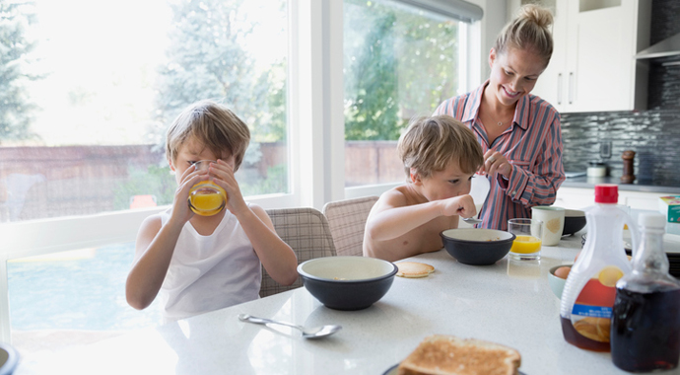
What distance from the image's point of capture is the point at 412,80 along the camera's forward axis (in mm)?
3393

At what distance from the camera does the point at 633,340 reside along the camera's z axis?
1.99ft

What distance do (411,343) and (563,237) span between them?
1042mm

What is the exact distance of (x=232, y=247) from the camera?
126 centimetres

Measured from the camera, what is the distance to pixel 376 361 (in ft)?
2.20

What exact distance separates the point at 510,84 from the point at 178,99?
1384 millimetres

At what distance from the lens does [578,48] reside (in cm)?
354

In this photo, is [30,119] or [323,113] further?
[323,113]

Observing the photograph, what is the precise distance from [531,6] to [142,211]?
173cm

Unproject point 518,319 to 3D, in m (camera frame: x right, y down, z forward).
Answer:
(0.30, 0.22, 0.82)

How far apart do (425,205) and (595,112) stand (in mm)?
3124

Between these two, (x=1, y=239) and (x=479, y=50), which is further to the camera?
(x=479, y=50)

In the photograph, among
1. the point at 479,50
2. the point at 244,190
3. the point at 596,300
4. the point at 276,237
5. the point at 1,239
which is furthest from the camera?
the point at 479,50

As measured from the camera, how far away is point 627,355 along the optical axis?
0.62 m

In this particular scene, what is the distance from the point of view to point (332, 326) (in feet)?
2.48

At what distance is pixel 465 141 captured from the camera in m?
1.37

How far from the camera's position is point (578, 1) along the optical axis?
3.52 meters

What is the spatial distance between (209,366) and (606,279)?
21.6 inches

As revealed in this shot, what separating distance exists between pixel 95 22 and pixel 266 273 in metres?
1.24

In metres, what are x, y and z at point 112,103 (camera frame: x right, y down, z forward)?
(-0.91, -0.34, 1.94)

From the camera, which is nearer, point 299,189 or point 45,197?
point 45,197

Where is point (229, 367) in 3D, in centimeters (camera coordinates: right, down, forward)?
(-15, 24, 66)

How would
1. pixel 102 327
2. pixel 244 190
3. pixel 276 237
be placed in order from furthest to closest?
pixel 244 190 > pixel 102 327 > pixel 276 237
